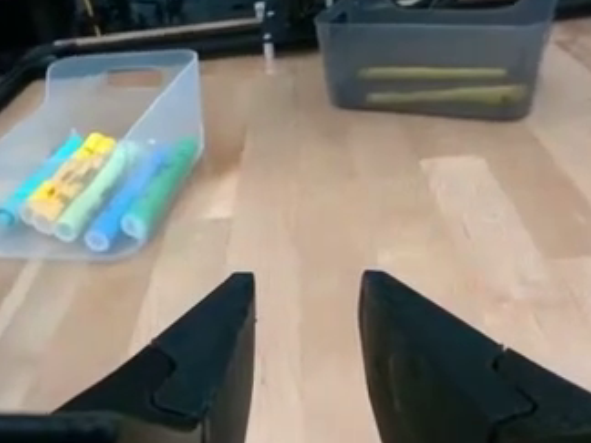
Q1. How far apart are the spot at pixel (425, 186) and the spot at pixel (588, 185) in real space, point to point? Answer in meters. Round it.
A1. 0.11 meters.

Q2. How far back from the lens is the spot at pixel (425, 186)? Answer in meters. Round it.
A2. 0.43 meters.

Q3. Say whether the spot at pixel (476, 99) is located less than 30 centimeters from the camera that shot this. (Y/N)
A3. N.

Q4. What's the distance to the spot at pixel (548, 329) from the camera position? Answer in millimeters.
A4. 306 millimeters.

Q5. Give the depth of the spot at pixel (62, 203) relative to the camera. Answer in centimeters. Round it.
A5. 38 centimeters.

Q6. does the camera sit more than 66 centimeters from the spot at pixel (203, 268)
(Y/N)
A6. N.

